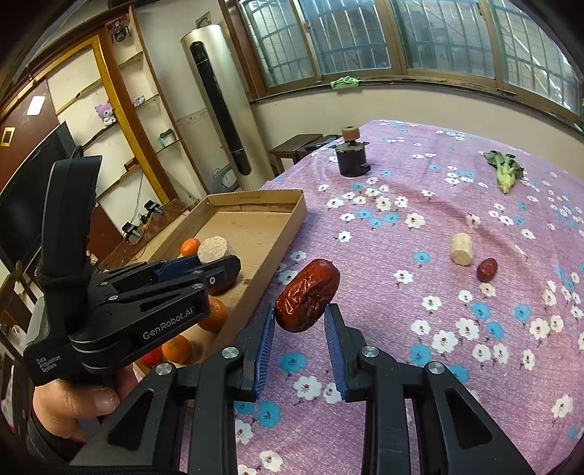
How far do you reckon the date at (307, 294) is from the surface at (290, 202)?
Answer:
I'd say 9.2 inches.
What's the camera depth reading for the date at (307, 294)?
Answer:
The camera is 4.6 inches from the date at (307, 294).
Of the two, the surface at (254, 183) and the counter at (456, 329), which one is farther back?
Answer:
The more distant is the surface at (254, 183).
